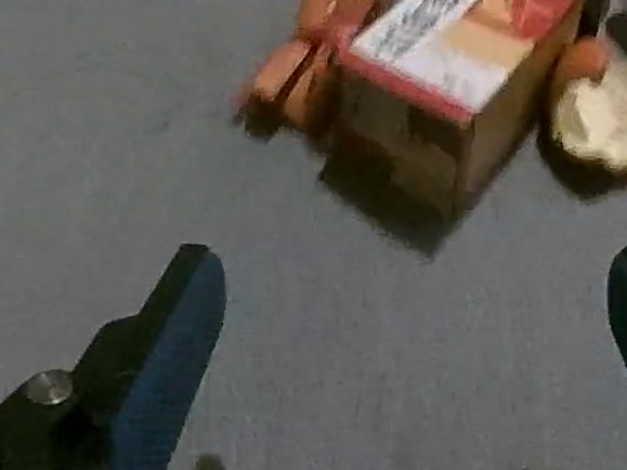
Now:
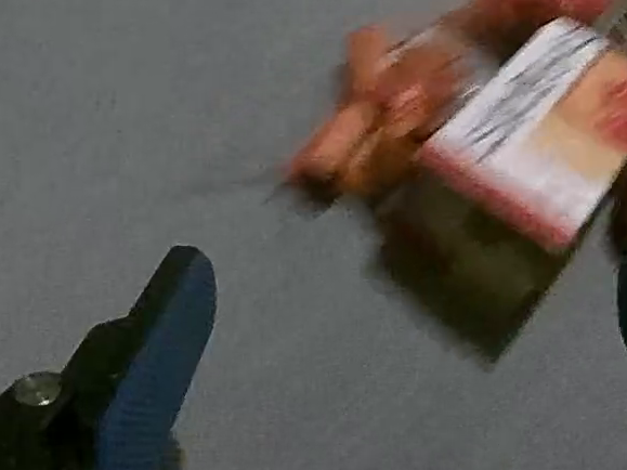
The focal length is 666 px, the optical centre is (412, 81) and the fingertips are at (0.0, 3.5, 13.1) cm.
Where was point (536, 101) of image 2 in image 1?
[448, 9]
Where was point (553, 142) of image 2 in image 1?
[462, 40]
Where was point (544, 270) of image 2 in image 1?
[456, 146]
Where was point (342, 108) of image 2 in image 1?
[291, 43]
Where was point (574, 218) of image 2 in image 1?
[477, 97]
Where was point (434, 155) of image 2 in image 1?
[349, 60]
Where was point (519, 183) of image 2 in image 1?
[425, 73]
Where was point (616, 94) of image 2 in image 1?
out of view
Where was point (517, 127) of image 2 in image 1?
[427, 30]
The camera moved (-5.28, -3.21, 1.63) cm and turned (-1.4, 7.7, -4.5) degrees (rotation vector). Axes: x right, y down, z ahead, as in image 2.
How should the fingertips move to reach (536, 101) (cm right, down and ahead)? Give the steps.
Same point in image 1: (448, 9)
Lens distortion: small
Corrected for the turn = (448, 9) rotated by (1.4, -7.7, 4.5) degrees = (365, -8)
Shift in x = 365 − 536 = -171 px
Pixels from centre = 365 − 412 = -47 px
Depth = (focal length × move right − pixels from centre × move ahead) / shift = (666 × (-5.28) − (-47) × 1.63) / (-171) = (-3516.48 − (-76.61)) / (-171) = -3439.87 / (-171) = 20.1 cm
Right of the camera = (x − centre x) × depth / focal length = (536 − 412) × 20.1 / 666 = 3.7 cm
Down from the camera = (y − centre y) × depth / focal length = (101 − 81) × 20.1 / 666 = 0.6 cm
Offset = (right, down, depth) − fingertips = (3.7, 0.6, 20.1) − (0.0, 3.5, 13.1) = (3.7, -2.9, 7.0) cm
If I closed now, would that point be between the fingertips? no
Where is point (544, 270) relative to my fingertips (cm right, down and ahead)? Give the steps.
Same point in image 1: (456, 146)
Lens distortion: small
Corrected for the turn = (456, 146) rotated by (1.4, -7.7, 4.5) degrees = (362, 129)
Shift in x = 362 − 544 = -182 px
Pixels from centre = 362 − 412 = -50 px
Depth = (focal length × move right − pixels from centre × move ahead) / shift = (666 × (-5.28) − (-50) × 1.63) / (-182) = (-3516.48 − (-81.5)) / (-182) = -3434.98 / (-182) = 18.9 cm
Right of the camera ≈ 3.9 cm
Down from the camera ≈ 5.6 cm
Offset = (right, down, depth) − fingertips = (3.9, 5.6, 18.9) − (0.0, 3.5, 13.1) = (3.9, 2.1, 5.8) cm
If I closed now, would that point be between the fingertips? no
